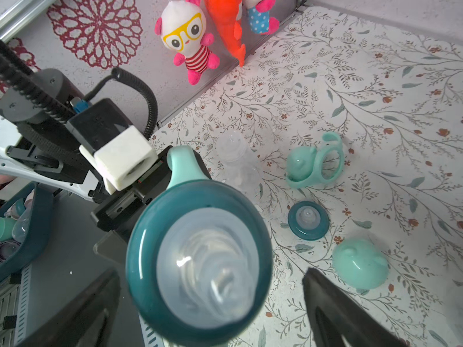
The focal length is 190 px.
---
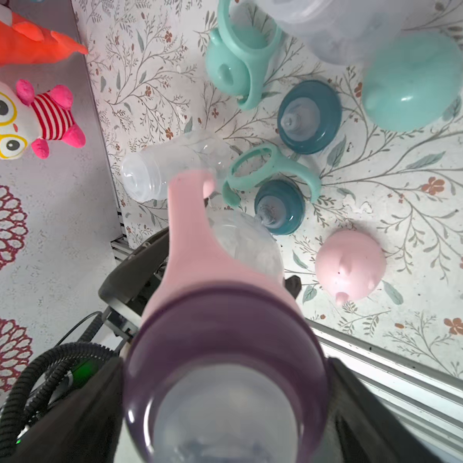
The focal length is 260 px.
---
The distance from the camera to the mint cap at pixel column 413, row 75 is 179 mm.
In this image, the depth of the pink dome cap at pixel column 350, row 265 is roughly 254 mm.
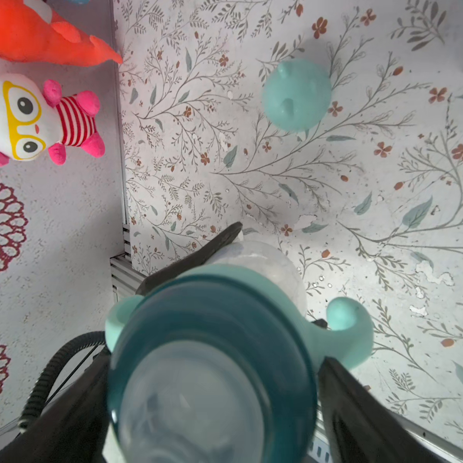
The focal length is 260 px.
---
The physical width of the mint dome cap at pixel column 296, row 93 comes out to 70 mm.
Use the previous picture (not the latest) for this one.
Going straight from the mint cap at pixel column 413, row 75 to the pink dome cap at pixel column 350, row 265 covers 152 mm.
